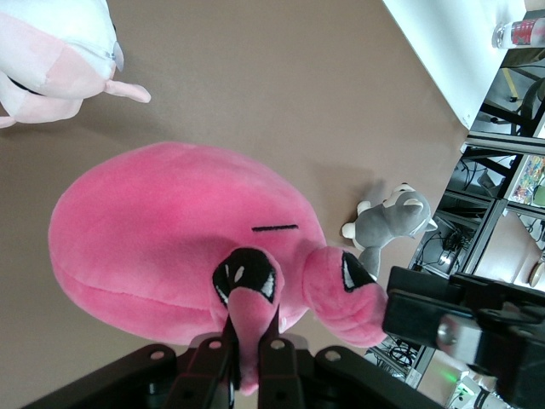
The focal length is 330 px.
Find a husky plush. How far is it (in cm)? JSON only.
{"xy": [404, 215], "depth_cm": 72.6}
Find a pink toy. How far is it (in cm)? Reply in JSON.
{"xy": [176, 236], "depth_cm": 18.4}
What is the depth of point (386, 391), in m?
0.092
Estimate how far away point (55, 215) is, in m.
0.187
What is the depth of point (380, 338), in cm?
21.2
